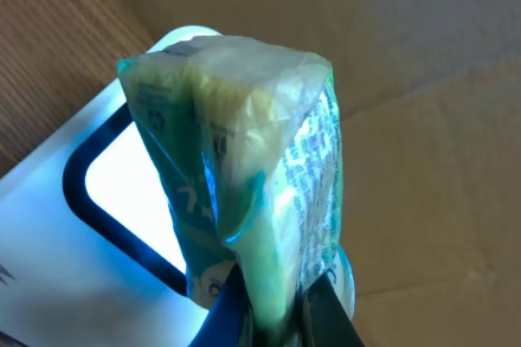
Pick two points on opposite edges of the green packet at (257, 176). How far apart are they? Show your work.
Actual span ~ 5.7 cm
Endpoints: (213, 37), (295, 293)
Span in pixels = sqrt((295 - 213)**2 + (293 - 37)**2) = 269 px
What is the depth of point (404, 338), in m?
0.334
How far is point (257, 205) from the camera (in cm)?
6.7
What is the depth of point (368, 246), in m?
0.292
